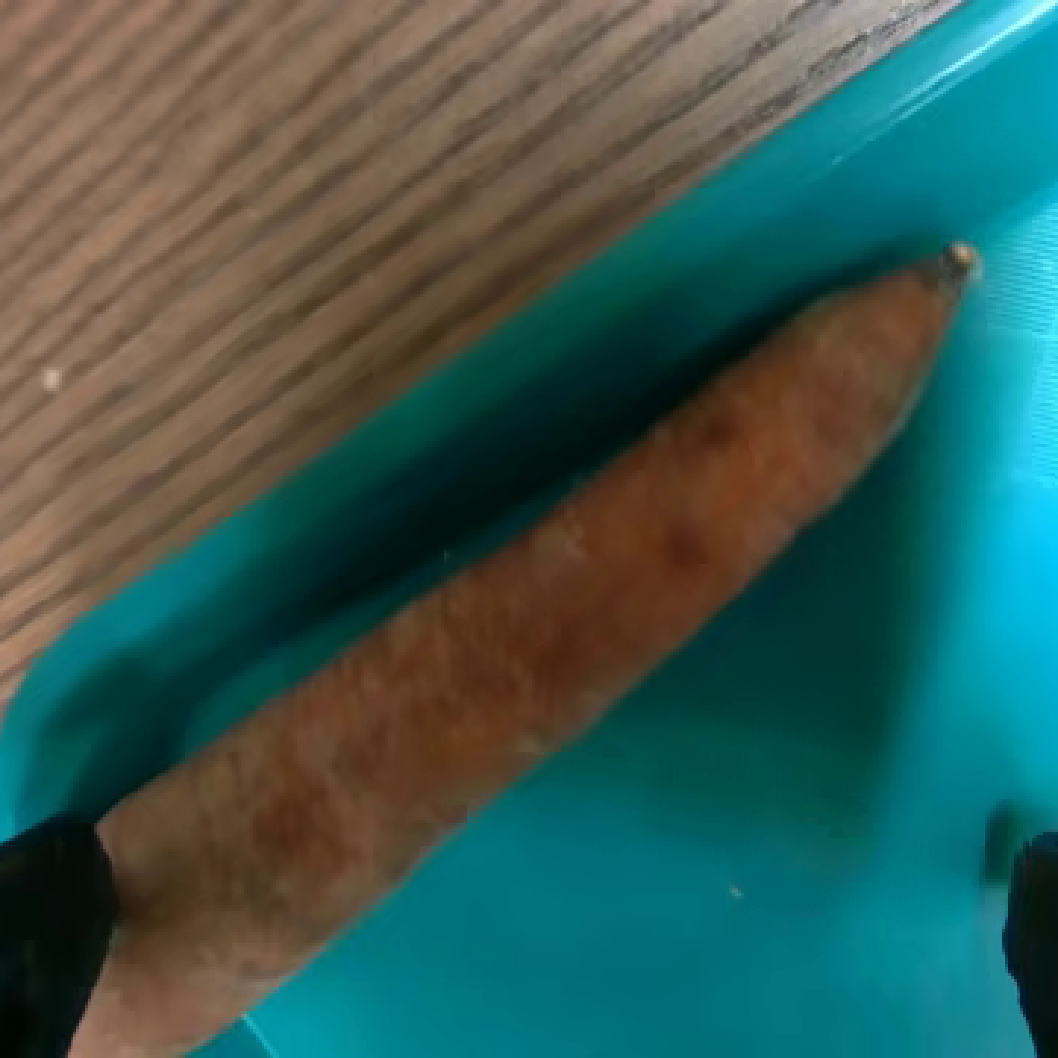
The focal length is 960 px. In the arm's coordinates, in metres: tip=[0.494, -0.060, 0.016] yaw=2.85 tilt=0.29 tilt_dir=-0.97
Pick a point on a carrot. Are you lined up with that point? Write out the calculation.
Carrot: pixel (263, 841)
Where the gripper would land: (588, 787)
Error right in the picture ~ -0.027 m
Error up in the picture ~ 0.004 m
Picture right, in the arm's axes = (cos(yaw), sin(yaw)) = (cos(2.85), sin(2.85)) = (-0.958, 0.287)
Picture up, in the arm's axes = (-sin(yaw), cos(yaw)) = (-0.287, -0.958)
Move = error right * picture right + error up * picture up = -0.027 * (-0.958, 0.287) + 0.004 * (-0.287, -0.958) = (0.025, -0.012) m
Goal = tip + move = (0.494, -0.060) + (0.025, -0.012) = (0.519, -0.072) m
Length of the move = sqrt(0.025**2 + (-0.012)**2) = 0.028 m
Lined up (within 0.02 m)? 0.028 >= 0.02, so no
